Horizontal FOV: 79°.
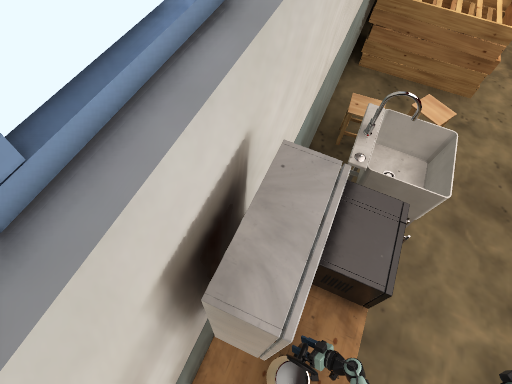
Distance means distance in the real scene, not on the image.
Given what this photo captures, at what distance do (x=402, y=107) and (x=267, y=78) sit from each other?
322.0 cm

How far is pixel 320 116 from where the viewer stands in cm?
285.1

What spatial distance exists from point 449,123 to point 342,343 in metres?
2.90

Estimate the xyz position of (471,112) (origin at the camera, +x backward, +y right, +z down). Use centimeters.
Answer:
(-341.1, 234.9, -86.7)

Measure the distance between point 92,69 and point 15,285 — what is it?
0.24m

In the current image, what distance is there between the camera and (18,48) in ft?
0.95

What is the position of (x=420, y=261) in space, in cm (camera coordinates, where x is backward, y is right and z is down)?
(-247.3, 130.0, 54.9)

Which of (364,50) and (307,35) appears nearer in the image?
(307,35)

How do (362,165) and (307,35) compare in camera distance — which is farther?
(362,165)

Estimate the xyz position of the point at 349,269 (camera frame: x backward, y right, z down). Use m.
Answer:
(-1.269, 0.379, 0.314)

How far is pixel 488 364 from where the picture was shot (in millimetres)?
2118

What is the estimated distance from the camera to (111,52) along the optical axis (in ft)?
1.26

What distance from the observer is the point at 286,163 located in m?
0.63

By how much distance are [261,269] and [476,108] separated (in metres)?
3.95

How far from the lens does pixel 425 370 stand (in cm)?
207.5

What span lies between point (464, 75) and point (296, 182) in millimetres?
3696

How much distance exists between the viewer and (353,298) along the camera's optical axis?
4.631ft

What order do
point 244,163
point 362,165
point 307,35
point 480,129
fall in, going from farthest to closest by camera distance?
point 480,129
point 362,165
point 307,35
point 244,163

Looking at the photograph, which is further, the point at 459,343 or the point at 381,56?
the point at 381,56

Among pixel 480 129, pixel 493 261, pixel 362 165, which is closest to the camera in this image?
pixel 362 165

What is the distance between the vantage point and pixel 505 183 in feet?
9.62

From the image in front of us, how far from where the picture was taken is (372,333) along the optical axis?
7.129 feet

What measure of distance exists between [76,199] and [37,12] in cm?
18.0
